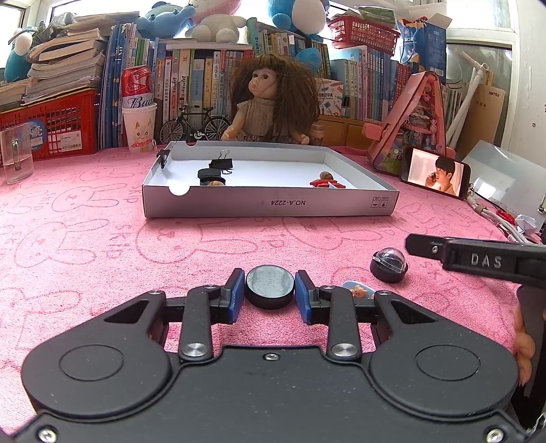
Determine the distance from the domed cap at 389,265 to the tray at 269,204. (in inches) about 5.2 inches
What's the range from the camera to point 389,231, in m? about 0.274 meters
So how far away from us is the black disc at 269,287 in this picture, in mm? about 159 millimeters
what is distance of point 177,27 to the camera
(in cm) about 46.8 centimeters
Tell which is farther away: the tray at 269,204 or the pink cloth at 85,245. the tray
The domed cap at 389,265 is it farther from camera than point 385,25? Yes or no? no
